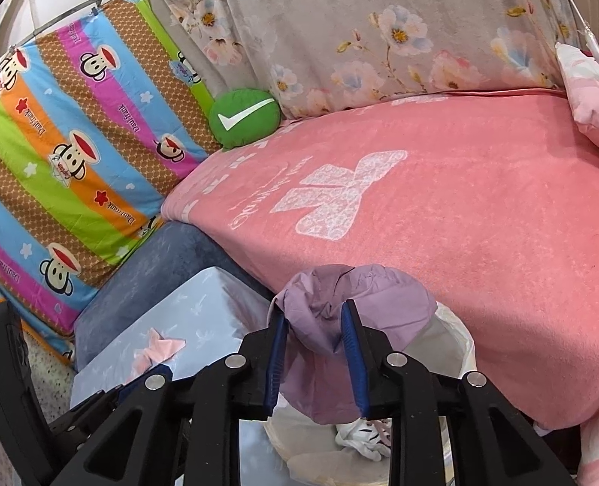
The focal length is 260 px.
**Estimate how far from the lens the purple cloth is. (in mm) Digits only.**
128

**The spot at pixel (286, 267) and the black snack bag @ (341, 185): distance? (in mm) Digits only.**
Not in the image.

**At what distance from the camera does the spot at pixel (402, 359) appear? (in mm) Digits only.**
74

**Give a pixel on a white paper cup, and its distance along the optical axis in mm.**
Not in the image.

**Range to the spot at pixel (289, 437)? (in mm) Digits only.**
241

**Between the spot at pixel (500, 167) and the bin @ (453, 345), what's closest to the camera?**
bin @ (453, 345)

